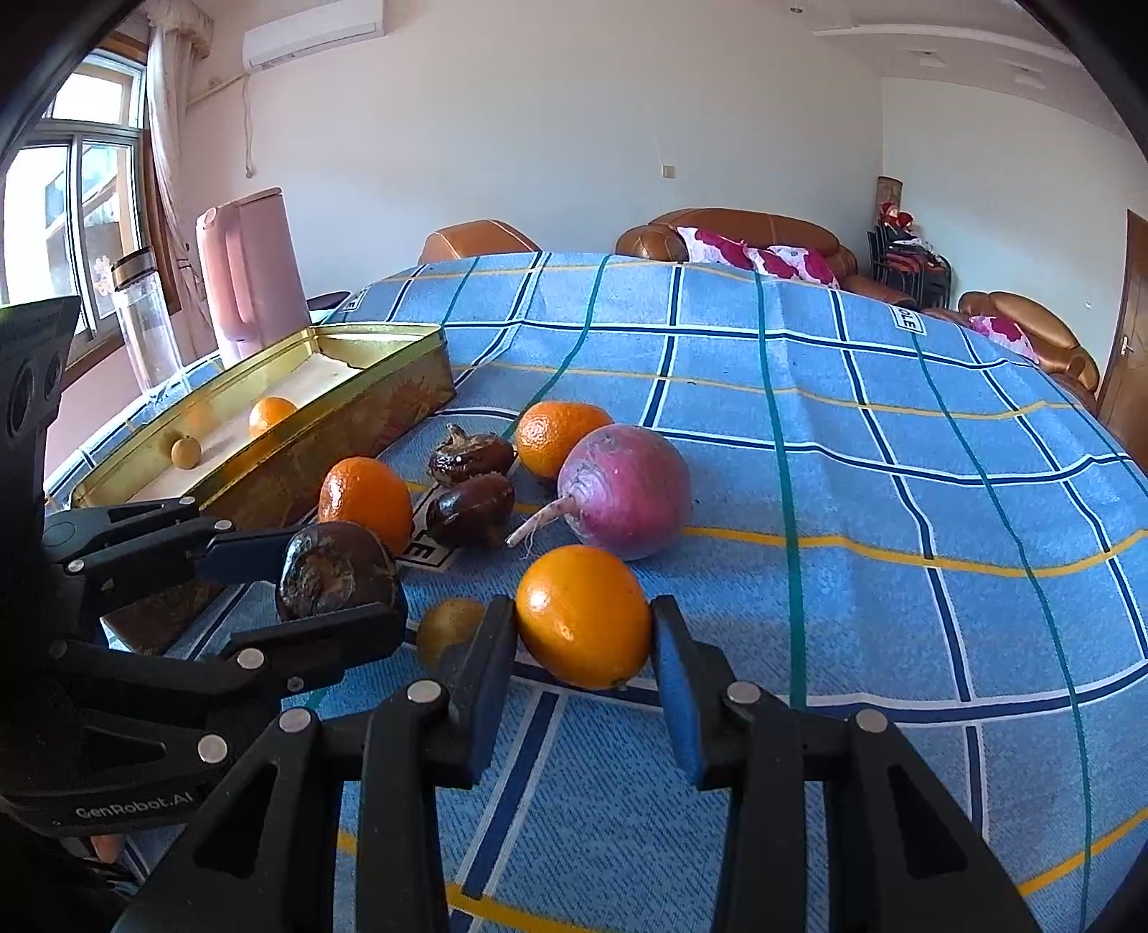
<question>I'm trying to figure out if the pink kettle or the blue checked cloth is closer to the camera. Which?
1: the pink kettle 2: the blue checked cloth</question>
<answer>2</answer>
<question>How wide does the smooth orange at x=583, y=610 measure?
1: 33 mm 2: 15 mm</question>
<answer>1</answer>
